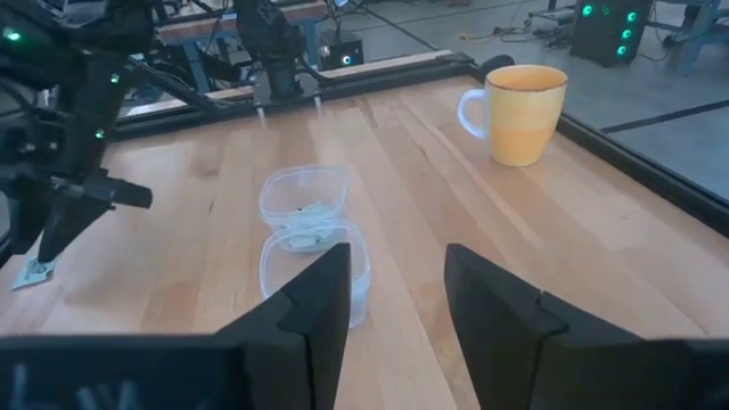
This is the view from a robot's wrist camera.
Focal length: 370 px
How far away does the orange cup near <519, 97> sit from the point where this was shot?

40.5cm

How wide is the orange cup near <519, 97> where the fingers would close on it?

11.2cm

